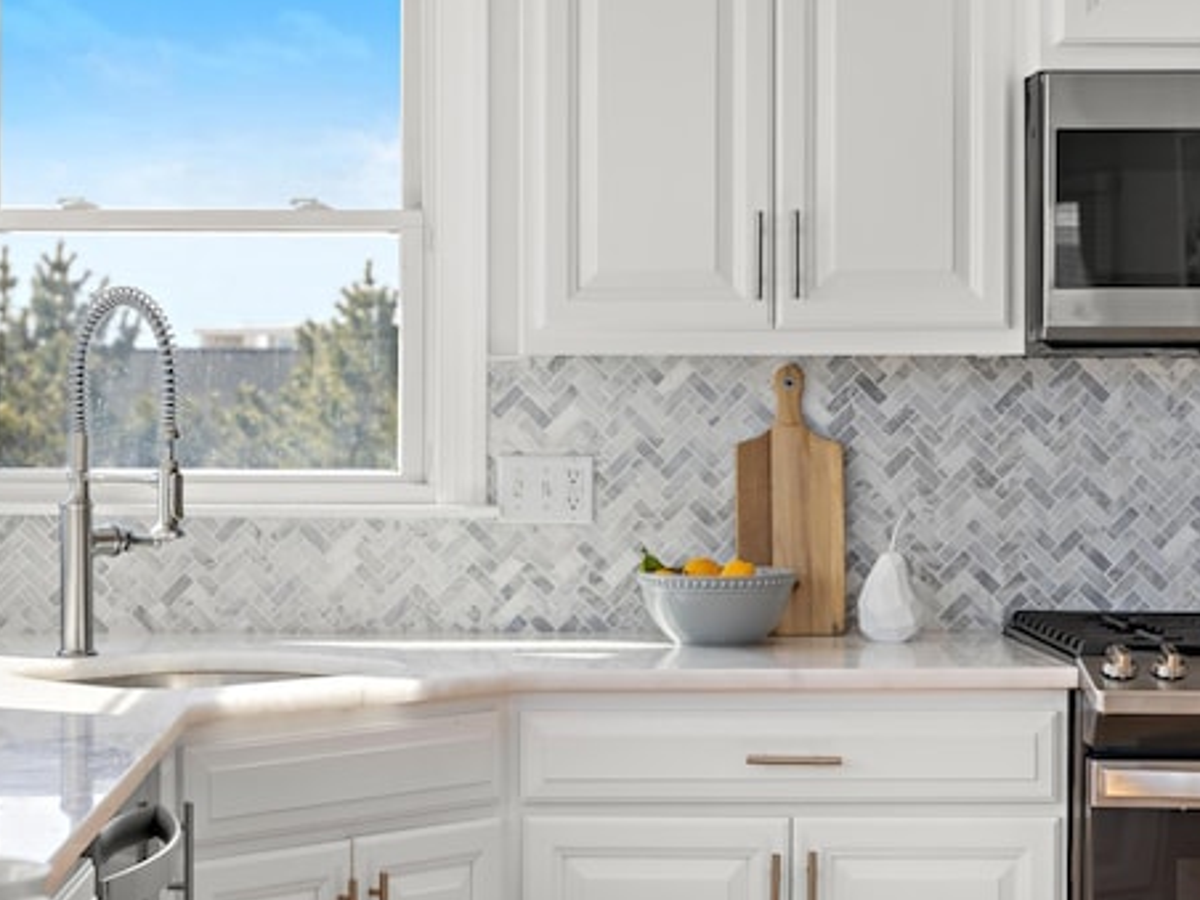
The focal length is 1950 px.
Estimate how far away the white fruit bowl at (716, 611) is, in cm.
319.1
